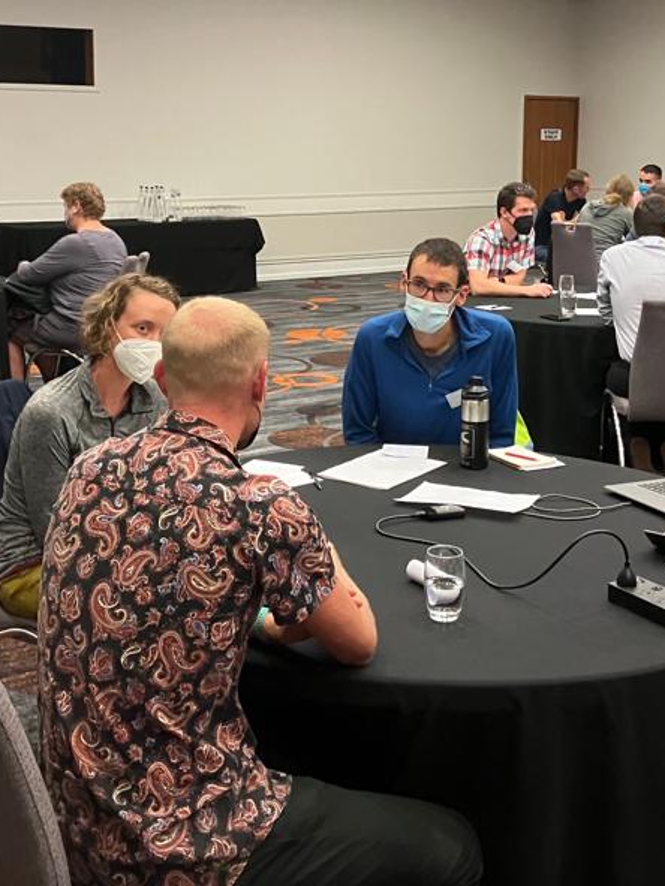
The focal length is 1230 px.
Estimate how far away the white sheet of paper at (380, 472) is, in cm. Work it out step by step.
Edges: (318, 475), (443, 461)
Actual span: about 31.5 cm
Span in the image = sqrt((443 - 318)^2 + (475 - 461)^2) = 126 px
Depth = focal length * actual span / span in the image = 1230 * 31.5 / 126 = 307.5 cm
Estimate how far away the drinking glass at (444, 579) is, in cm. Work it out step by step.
Edges: (444, 544), (444, 623)
Actual span: about 14.1 cm
Span in the image = 623 - 544 = 79 px
Depth = focal length * actual span / span in the image = 1230 * 14.1 / 79 = 219.5 cm
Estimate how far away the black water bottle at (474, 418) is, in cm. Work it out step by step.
Edges: (474, 377), (474, 469)
Actual span: about 23.5 cm
Span in the image = 469 - 377 = 92 px
Depth = focal length * actual span / span in the image = 1230 * 23.5 / 92 = 314.2 cm
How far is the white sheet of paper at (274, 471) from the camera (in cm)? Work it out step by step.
Edges: (242, 466), (315, 480)
Actual span: about 18.2 cm
Span in the image = sqrt((315 - 242)^2 + (480 - 466)^2) = 74 px
Depth = focal length * actual span / span in the image = 1230 * 18.2 / 74 = 302.5 cm
